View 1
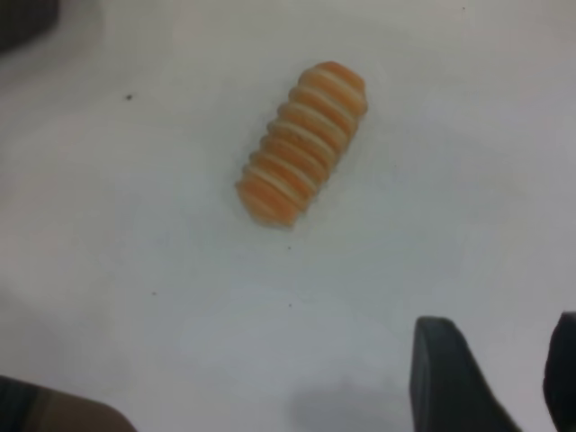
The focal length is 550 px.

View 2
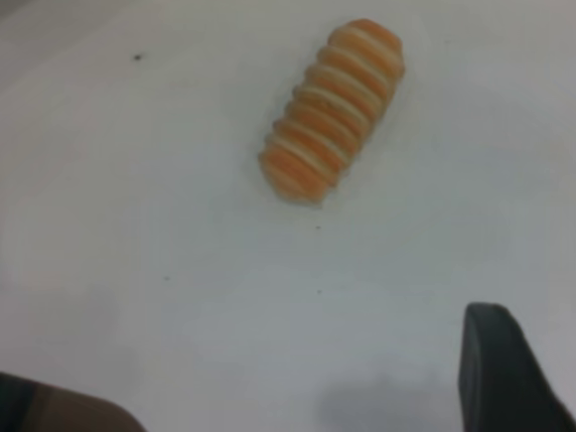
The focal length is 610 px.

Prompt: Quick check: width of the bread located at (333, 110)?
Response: About 0.061 m.

